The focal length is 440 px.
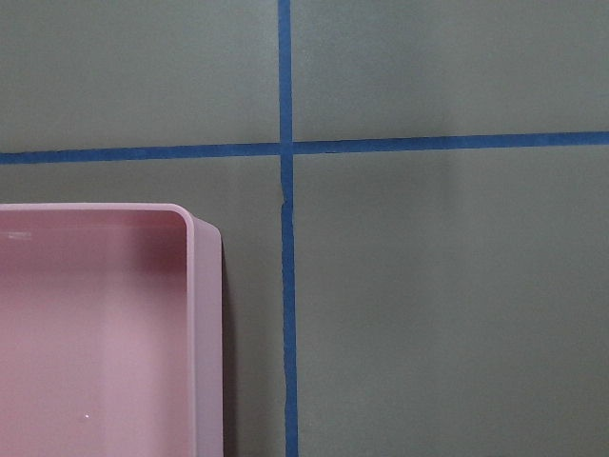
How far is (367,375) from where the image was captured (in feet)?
1.157

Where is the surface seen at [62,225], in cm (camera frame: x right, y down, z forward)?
(-19.4, -0.1, 35.1)

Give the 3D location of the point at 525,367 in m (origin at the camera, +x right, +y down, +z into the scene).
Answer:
(0.174, 0.110, 0.347)

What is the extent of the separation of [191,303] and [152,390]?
148mm

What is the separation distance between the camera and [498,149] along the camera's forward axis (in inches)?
13.82

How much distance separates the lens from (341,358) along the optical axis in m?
0.354

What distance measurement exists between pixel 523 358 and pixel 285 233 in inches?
8.38

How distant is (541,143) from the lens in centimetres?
35.0

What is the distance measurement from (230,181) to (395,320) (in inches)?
6.87

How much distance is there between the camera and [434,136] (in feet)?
1.161

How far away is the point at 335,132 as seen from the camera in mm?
358

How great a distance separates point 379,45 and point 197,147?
17.0 centimetres

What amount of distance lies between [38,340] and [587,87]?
0.489 metres

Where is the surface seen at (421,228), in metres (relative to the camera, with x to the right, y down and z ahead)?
(0.093, 0.001, 0.353)

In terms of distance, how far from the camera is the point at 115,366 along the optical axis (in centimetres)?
35.8

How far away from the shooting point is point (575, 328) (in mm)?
346

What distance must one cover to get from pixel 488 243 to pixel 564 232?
6.0 centimetres

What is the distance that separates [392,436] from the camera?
35.1 cm
